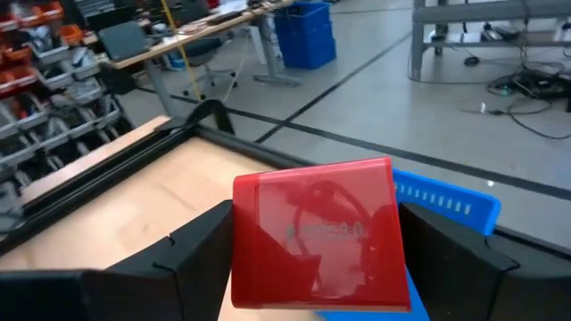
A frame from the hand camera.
> The gripper tips — how far from the red charger at pixel [318, 261]?
A) 51 millimetres
B) 27 millimetres
C) 175 millimetres
D) 94 millimetres
B) 27 millimetres
